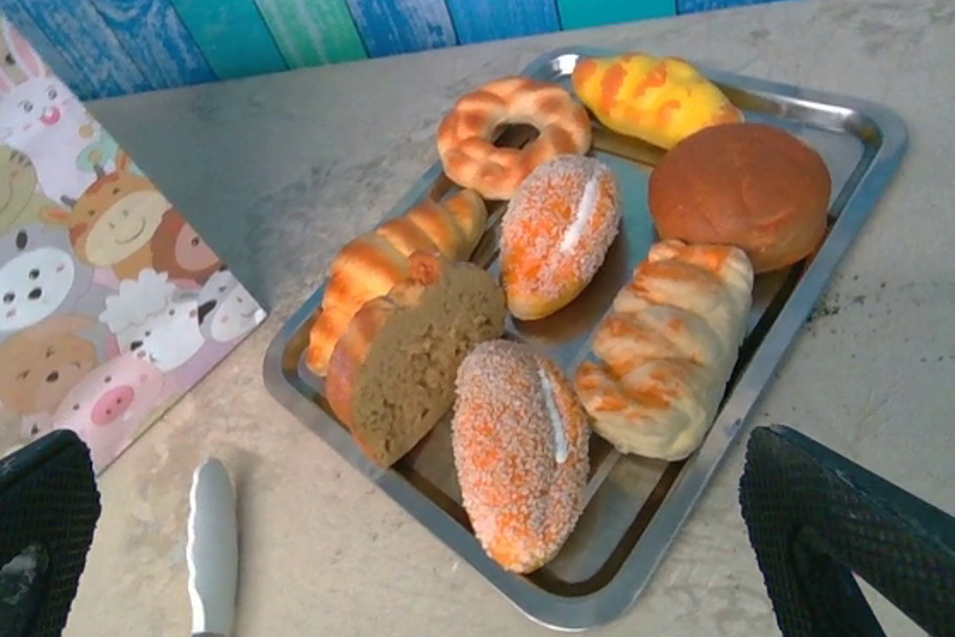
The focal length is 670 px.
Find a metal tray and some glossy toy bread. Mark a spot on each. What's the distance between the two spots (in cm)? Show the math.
Metal tray: pixel (861, 144), depth ≈ 39.1 cm
Glossy toy bread: pixel (557, 232), depth ≈ 36.6 cm
Offset across the image ≈ 19.3 cm
Depth offset = 39.1 - 36.6 = 2.5 cm
Straight-line distance = sqrt(offset across the image^2 + depth offset^2) = sqrt(19.3^2 + 2.5^2) = 19.5 cm
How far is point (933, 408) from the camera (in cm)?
29.3
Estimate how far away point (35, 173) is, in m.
0.326
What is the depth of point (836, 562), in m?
0.077
